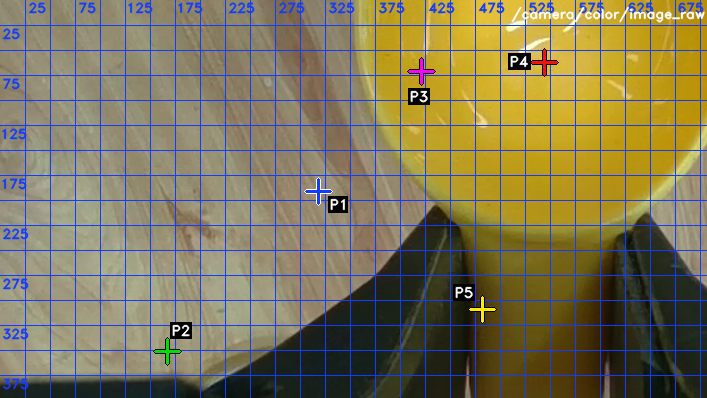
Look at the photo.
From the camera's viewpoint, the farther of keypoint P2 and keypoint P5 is keypoint P2.
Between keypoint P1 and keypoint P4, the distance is 0.235m.
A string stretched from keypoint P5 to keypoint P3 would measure 0.036m.
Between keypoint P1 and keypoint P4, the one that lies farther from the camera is keypoint P1.
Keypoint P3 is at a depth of 0.124m.
